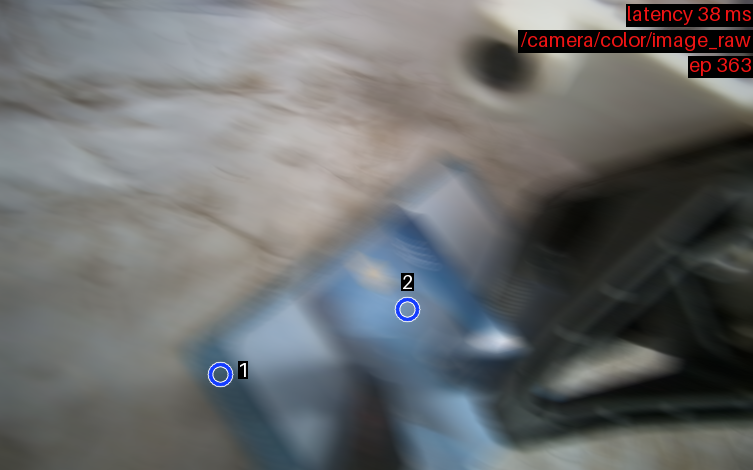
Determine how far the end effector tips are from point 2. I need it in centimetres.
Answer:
approx. 3.3 cm
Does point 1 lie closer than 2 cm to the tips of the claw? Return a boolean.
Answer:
false
